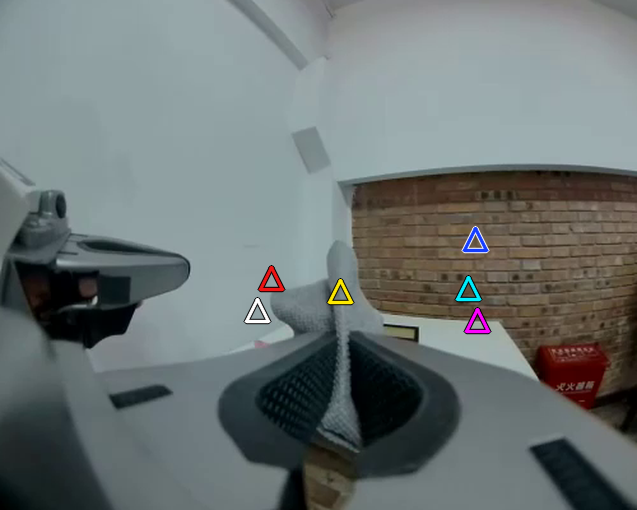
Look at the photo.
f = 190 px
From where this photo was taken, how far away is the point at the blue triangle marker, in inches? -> 29.8
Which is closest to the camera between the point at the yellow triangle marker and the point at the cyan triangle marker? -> point at the yellow triangle marker
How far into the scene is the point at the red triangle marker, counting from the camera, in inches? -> 32.2
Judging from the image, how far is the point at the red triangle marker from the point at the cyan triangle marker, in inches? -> 36.8
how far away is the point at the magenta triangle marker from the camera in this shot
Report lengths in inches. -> 30.0
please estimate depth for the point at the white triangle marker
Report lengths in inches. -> 29.5
